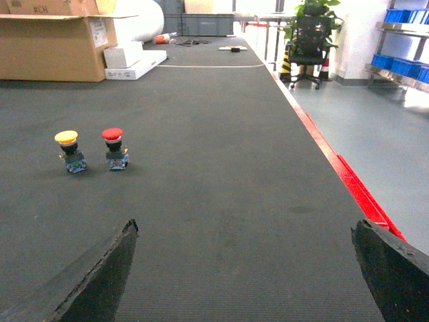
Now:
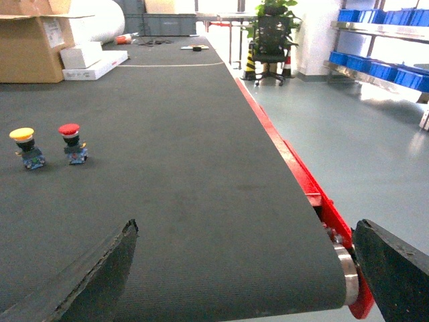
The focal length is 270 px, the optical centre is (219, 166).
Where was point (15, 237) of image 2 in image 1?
[55, 250]
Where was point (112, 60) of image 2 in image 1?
[151, 60]
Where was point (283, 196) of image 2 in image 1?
[344, 223]
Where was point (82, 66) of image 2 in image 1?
[123, 66]
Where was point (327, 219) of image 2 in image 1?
hidden
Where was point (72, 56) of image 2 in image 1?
[115, 55]
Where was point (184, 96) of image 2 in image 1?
[224, 100]
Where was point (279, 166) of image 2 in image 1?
[335, 185]
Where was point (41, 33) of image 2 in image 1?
[87, 32]
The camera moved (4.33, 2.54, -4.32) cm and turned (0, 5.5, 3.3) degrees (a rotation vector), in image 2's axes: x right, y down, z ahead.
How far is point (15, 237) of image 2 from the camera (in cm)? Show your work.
Same point in image 1: (55, 250)
Lens distortion: small
Corrected for the turn = (55, 250) rotated by (0, -5.5, -3.3) degrees = (23, 266)
Disparity in y = 266 − 237 = 29 px
Pixels from centre = 266 − 166 = 100 px
Depth = (focal length × move down − pixels from centre × move ahead) / disparity = (270 × 2.54 − 100 × (-4.32)) / 29 = (685.8 − (-432)) / 29 = 1117.8 / 29 = 38.5 cm
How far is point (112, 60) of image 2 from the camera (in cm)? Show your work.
Same point in image 1: (151, 60)
Lens distortion: small
Corrected for the turn = (151, 60) rotated by (0, -5.5, -3.3) degrees = (116, 62)
Disparity in x = 116 − 112 = 4 px, too small to triangulate
Estimated depth ≈ 138.0 cm
